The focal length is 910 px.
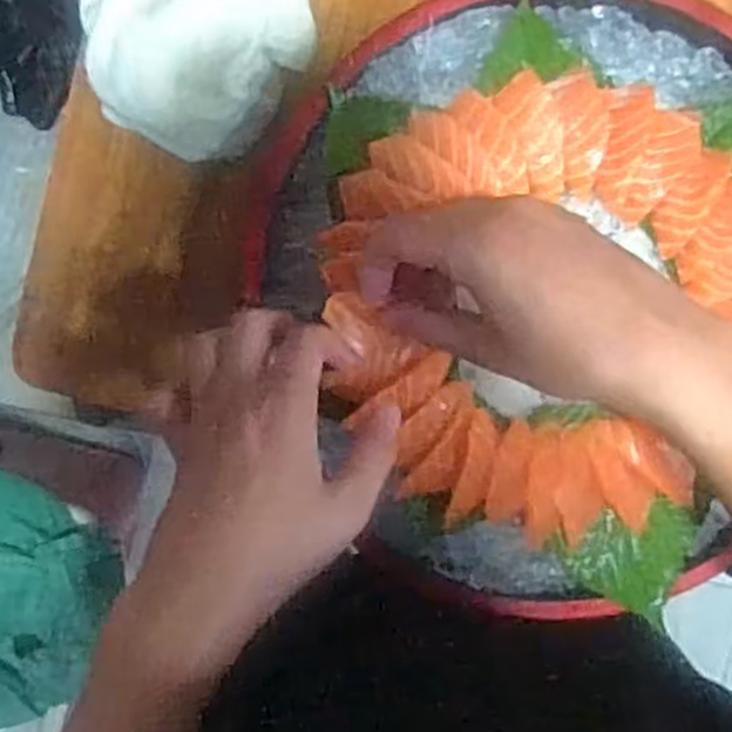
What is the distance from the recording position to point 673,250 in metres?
0.448

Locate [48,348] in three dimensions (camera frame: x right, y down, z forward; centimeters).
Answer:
(-17.6, -0.9, 49.9)

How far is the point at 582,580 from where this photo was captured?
0.466 meters

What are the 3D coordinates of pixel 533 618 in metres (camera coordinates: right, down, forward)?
(0.087, 0.132, 0.471)

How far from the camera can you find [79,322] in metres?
0.502

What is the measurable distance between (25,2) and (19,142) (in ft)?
0.255

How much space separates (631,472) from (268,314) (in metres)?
0.193

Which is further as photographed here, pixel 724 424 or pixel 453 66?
pixel 453 66

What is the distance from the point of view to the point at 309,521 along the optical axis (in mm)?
373

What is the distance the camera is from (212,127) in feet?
1.594

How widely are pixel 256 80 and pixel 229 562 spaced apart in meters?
0.254

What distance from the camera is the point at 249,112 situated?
1.582ft

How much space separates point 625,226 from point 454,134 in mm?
98

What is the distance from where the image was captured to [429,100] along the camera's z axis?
448 millimetres

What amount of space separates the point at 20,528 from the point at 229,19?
61.9cm

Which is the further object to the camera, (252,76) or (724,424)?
(252,76)

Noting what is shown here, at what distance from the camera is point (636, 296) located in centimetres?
34.5

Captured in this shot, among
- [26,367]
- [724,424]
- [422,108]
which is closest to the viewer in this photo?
[724,424]

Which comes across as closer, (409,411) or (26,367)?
(409,411)

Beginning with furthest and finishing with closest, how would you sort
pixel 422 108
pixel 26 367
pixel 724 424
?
pixel 26 367
pixel 422 108
pixel 724 424

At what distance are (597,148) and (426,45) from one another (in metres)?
0.098

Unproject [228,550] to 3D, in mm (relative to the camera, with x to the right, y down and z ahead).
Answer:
(-56, 74, 361)

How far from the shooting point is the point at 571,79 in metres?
0.438
